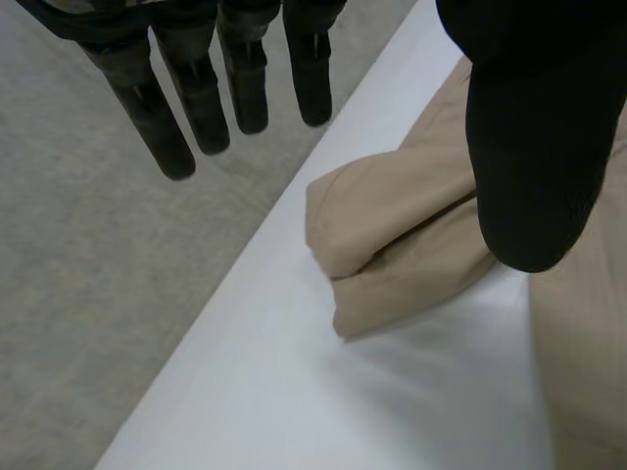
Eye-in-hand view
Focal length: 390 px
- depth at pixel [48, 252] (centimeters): 57
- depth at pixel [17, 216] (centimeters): 55
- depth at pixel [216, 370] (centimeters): 48
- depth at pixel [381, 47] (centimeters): 85
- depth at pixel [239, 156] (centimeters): 71
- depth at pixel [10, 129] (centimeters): 54
